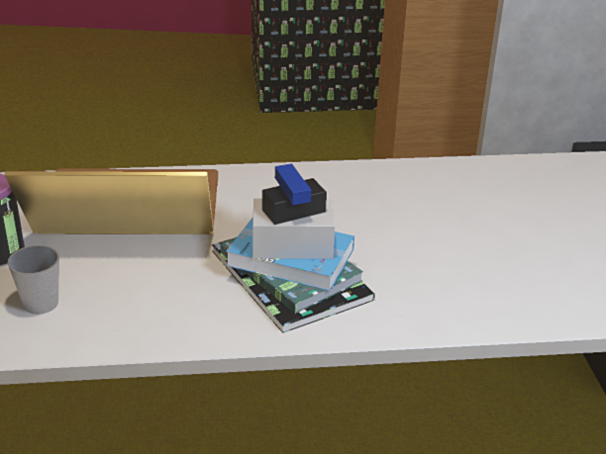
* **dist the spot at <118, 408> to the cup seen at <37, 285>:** 3 feet
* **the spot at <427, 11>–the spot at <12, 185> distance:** 6 feet
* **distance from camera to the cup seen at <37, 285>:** 4 feet
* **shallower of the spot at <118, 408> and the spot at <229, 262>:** the spot at <229, 262>
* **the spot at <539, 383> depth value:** 8 feet
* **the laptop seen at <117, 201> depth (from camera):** 5 feet
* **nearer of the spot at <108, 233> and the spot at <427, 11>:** the spot at <108, 233>
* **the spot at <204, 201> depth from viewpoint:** 5 feet
